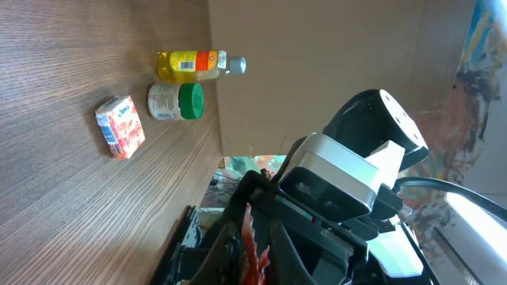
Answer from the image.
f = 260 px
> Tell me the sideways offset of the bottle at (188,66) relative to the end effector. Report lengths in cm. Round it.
left by 12 cm
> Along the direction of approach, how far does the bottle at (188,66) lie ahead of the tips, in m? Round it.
~0.42 m
